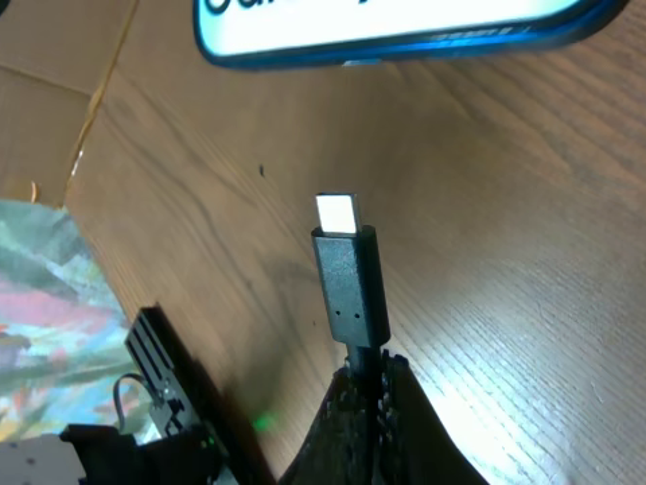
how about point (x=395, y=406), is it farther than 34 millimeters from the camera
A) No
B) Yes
B) Yes

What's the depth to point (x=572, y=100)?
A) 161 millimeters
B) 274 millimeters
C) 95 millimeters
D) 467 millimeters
B) 274 millimeters

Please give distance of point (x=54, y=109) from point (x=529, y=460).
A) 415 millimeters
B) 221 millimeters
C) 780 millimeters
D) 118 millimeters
C) 780 millimeters

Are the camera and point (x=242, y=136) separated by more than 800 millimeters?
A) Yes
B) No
B) No

